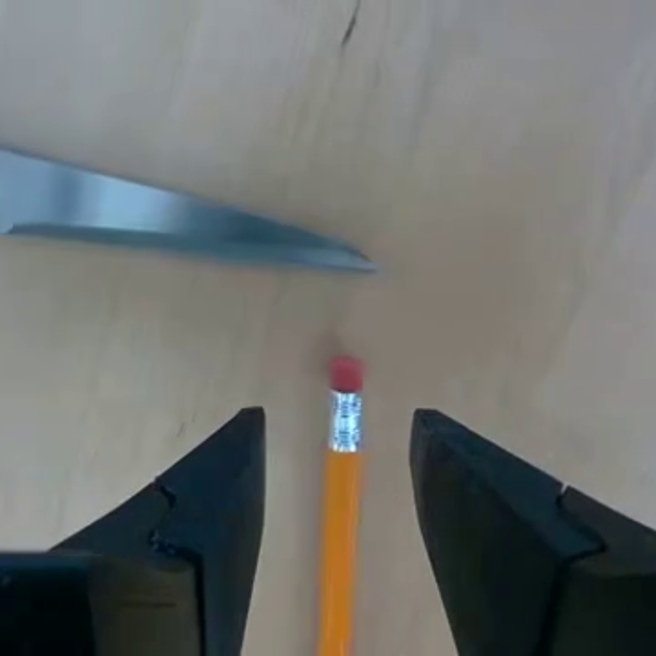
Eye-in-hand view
(1) In image pixels, stepping by dx = x of the orange pencil seen at [338, 520] minus x of the blue-handled scissors seen at [59, 183] moves you which way, left or right?
Solution: right
(2) After turning the printed photo 360 degrees, which side of the orange pencil seen at [338, 520] is the blue-handled scissors seen at [59, 183] on, left or right?
Solution: left
